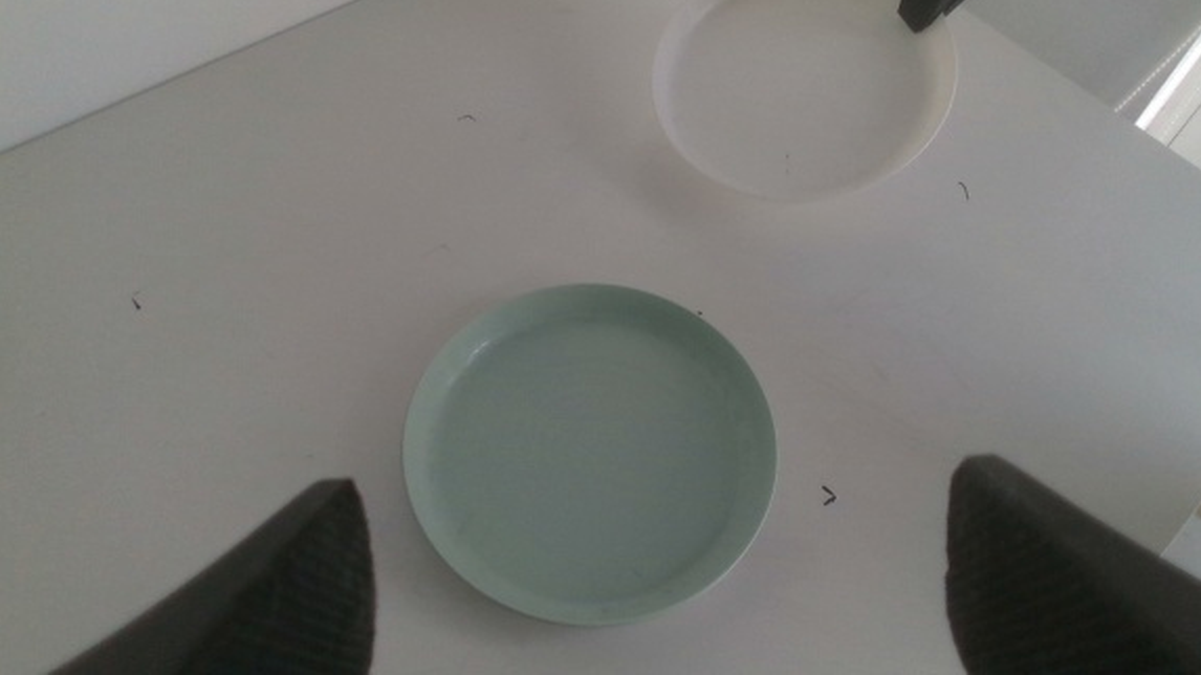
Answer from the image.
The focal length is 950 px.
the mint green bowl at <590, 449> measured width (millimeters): 197
